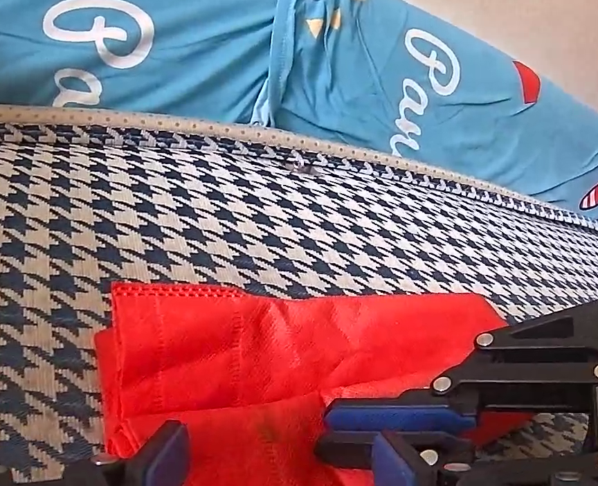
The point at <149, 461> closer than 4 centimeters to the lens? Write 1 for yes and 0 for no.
0
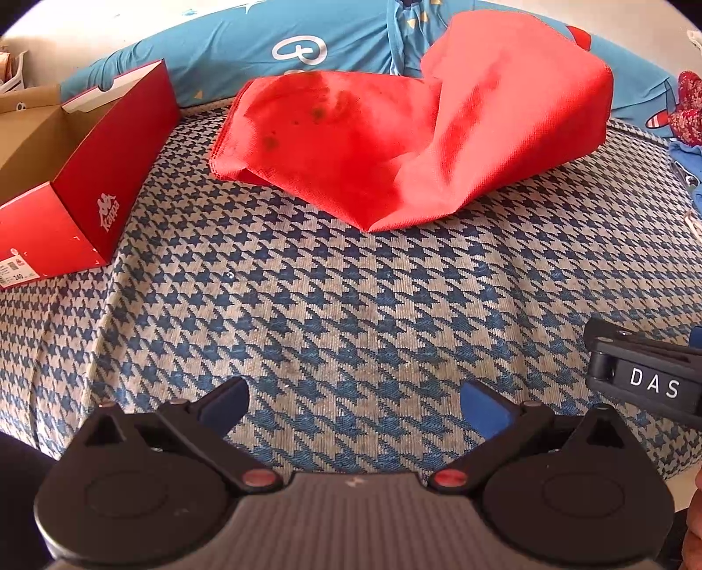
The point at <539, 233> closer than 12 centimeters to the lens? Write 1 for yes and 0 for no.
0
